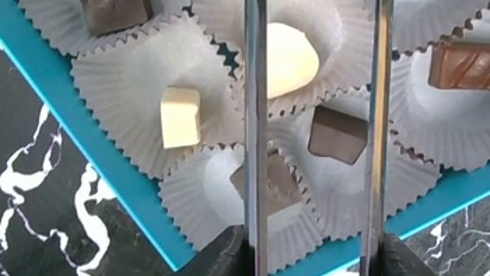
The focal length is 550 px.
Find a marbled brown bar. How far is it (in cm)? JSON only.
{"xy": [473, 65], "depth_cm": 23.9}
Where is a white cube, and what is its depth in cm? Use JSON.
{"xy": [181, 116], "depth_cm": 23.2}
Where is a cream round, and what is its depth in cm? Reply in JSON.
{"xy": [289, 59], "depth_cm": 23.2}
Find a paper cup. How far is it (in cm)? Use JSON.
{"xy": [459, 133], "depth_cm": 25.2}
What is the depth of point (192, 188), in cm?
25.9
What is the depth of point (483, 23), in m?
0.24
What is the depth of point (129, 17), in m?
0.23
